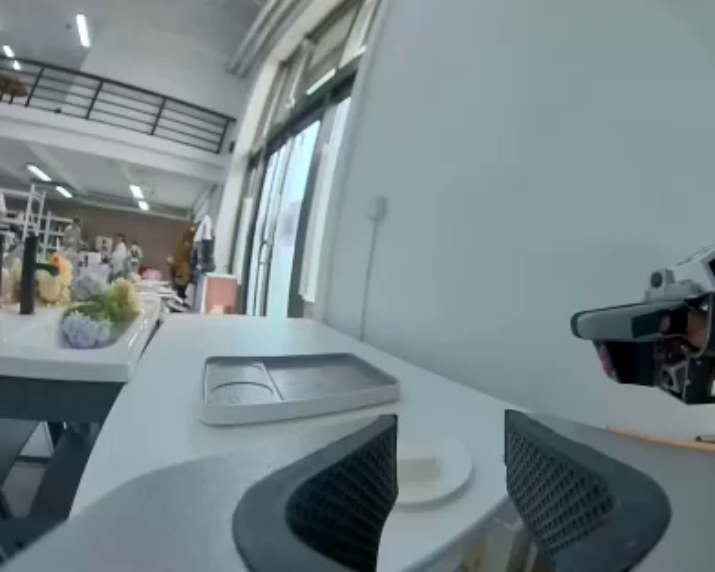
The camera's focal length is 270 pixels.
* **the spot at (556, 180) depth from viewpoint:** 52.2 cm
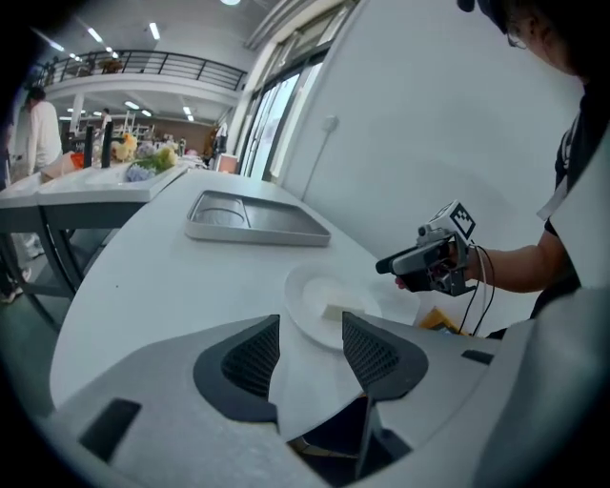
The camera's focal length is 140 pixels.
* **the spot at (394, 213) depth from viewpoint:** 52.3 cm
